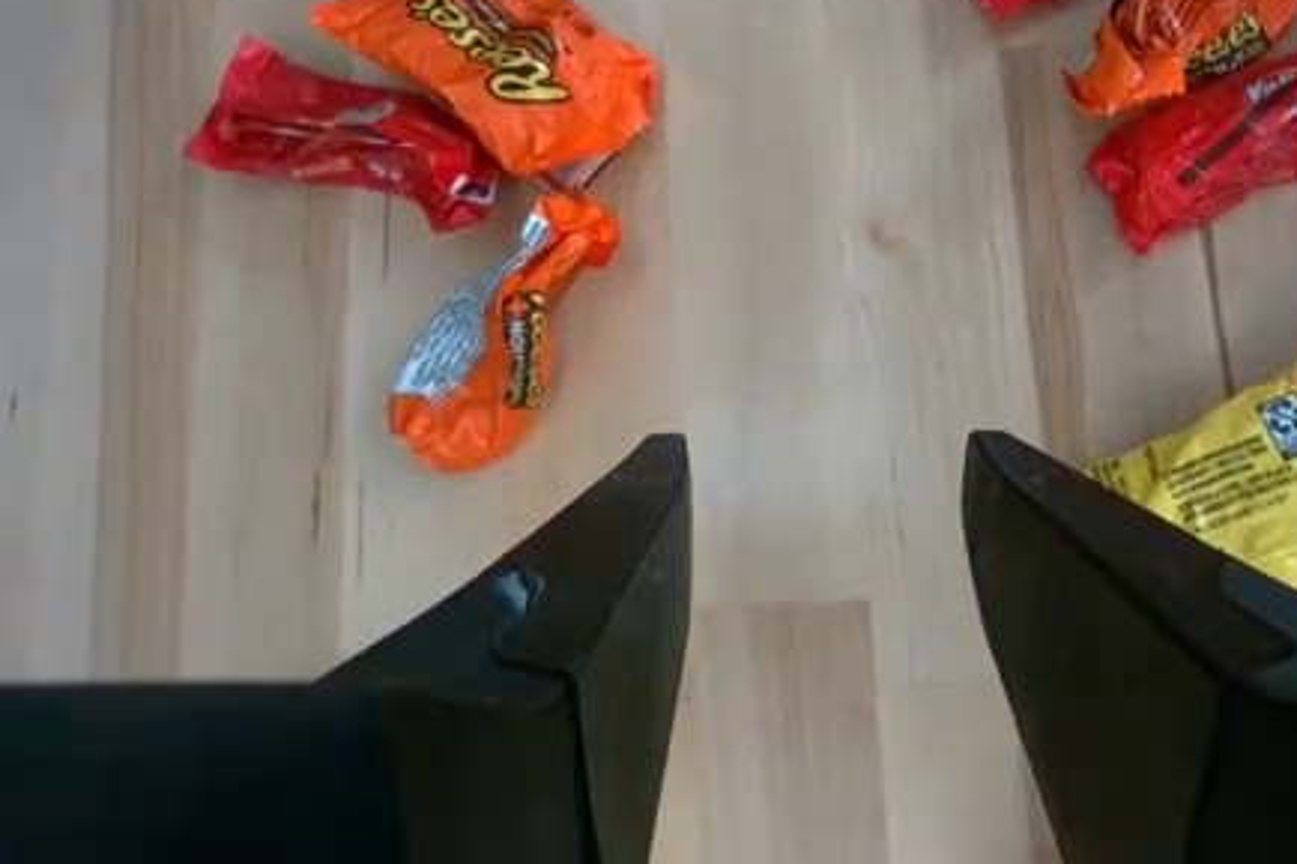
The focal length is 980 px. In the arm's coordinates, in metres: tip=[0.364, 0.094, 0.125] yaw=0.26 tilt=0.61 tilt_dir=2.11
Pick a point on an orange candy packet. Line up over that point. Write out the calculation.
Orange candy packet: pixel (470, 25)
Where the gripper would land: (905, 516)
Gap right in the picture ~ -0.104 m
Gap up in the picture ~ 0.121 m
Picture right, in the arm's axes = (cos(yaw), sin(yaw)) = (cos(0.26), sin(0.26)) = (0.966, 0.257)
Picture up, in the arm's axes = (-sin(yaw), cos(yaw)) = (-0.257, 0.966)
Move = gap right * picture right + gap up * picture up = -0.104 * (0.966, 0.257) + 0.121 * (-0.257, 0.966) = (-0.132, 0.090) m
Target = tip + move = (0.364, 0.094) + (-0.132, 0.090) = (0.232, 0.184) m
Distance to move = sqrt((-0.132)**2 + 0.090**2) = 0.160 m
Lined up before the move (within 0.02 m)? 0.160 >= 0.02, so no
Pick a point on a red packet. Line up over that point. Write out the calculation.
Red packet: pixel (309, 130)
Where the gripper would land: (905, 516)
Gap right in the picture ~ -0.148 m
Gap up in the picture ~ 0.096 m
Picture right, in the arm's axes = (cos(yaw), sin(yaw)) = (cos(0.26), sin(0.26)) = (0.966, 0.257)
Picture up, in the arm's axes = (-sin(yaw), cos(yaw)) = (-0.257, 0.966)
Move = gap right * picture right + gap up * picture up = -0.148 * (0.966, 0.257) + 0.096 * (-0.257, 0.966) = (-0.168, 0.055) m
Target = tip + move = (0.364, 0.094) + (-0.168, 0.055) = (0.196, 0.149) m
Distance to move = sqrt((-0.168)**2 + 0.055**2) = 0.177 m
Lined up before the move (within 0.02 m)? 0.177 >= 0.02, so no
